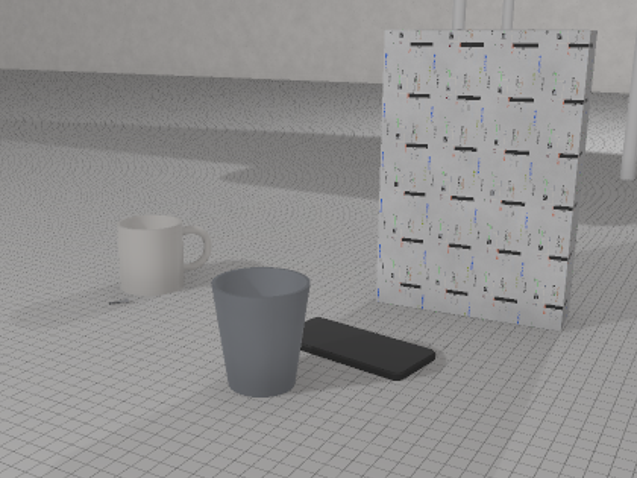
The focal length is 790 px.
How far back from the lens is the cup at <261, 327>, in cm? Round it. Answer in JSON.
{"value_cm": 65}

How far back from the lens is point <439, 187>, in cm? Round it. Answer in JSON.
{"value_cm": 85}

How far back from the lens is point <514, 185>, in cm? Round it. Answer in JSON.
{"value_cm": 81}

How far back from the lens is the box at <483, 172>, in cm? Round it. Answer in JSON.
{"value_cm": 82}

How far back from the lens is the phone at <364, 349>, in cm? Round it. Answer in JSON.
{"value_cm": 76}

